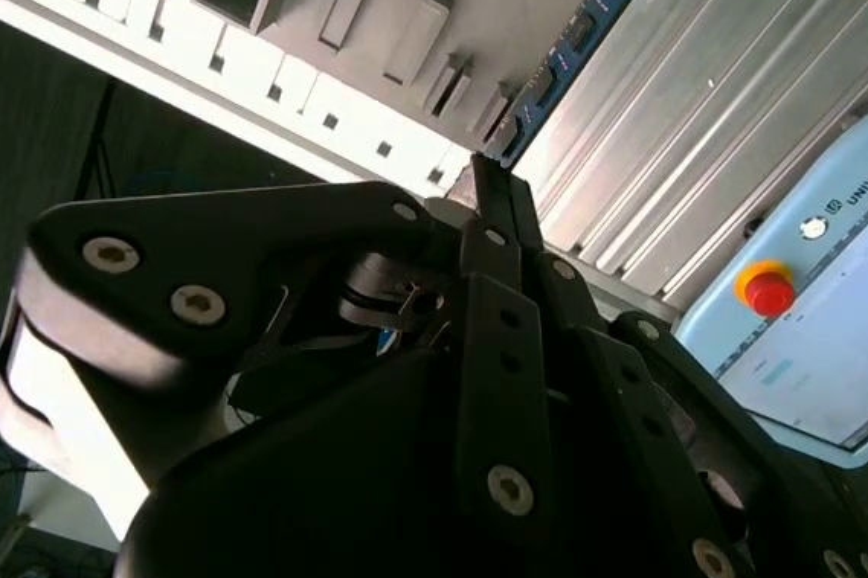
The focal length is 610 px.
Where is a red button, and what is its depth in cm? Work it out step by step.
Pixel: (768, 292)
Endpoints: (753, 277), (785, 310)
Apparent size = sqrt((785 - 753)^2 + (310 - 277)^2) = 46 px
True size ≈ 2.9 cm
Depth = focal length * true size / apparent size = 610 * 2.9 / 46 = 38.5 cm
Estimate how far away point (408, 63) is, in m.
0.36
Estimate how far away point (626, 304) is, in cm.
47.1
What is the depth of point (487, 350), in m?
0.09
